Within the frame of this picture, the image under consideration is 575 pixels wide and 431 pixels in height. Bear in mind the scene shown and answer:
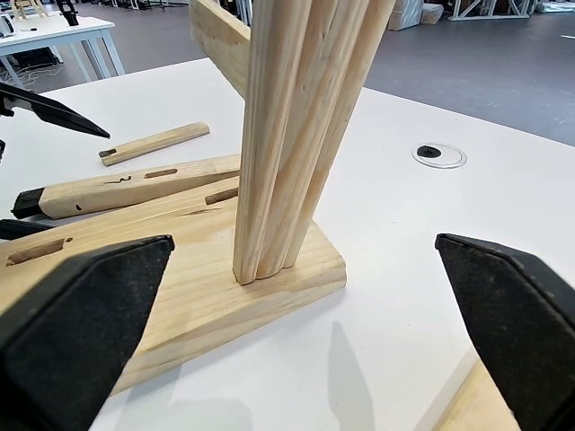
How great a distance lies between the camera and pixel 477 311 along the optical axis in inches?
3.01

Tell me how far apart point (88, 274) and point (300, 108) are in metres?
0.074

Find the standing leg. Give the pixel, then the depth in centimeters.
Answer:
[296,134], 10.2 centimeters

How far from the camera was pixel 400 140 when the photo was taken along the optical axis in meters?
0.344

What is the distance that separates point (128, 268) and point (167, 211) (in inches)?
6.52

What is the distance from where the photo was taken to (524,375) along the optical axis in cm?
6.0

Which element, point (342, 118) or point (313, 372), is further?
point (313, 372)

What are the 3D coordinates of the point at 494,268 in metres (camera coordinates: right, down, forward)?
(0.050, 0.010, 0.070)

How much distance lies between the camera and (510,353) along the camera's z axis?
64 mm

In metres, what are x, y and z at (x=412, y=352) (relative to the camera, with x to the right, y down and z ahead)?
(0.066, 0.072, 0.159)

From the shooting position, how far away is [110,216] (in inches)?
8.87

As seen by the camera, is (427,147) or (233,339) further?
(427,147)

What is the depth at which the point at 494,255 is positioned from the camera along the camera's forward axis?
0.229 feet

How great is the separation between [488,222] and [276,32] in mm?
235

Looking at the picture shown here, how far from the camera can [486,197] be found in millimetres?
254

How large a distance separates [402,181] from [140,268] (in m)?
0.259

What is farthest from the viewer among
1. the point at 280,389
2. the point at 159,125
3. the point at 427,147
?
the point at 159,125

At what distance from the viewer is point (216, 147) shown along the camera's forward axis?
0.365 m
